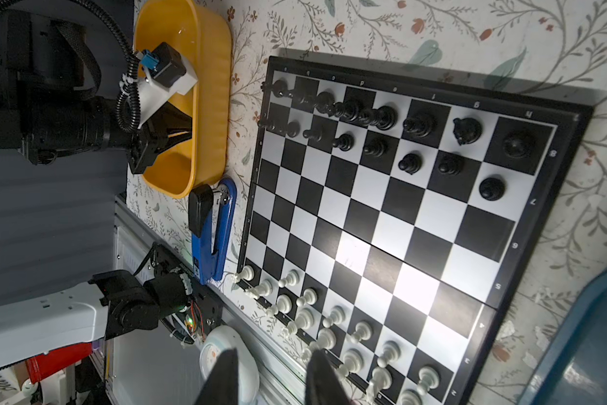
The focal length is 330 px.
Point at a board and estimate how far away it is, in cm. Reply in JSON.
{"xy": [404, 251], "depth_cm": 28.7}
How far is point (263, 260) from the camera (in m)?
0.41
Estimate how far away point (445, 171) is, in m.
0.24
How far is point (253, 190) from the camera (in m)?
0.41
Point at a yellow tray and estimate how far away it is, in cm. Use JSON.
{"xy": [174, 22], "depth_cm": 48.4}
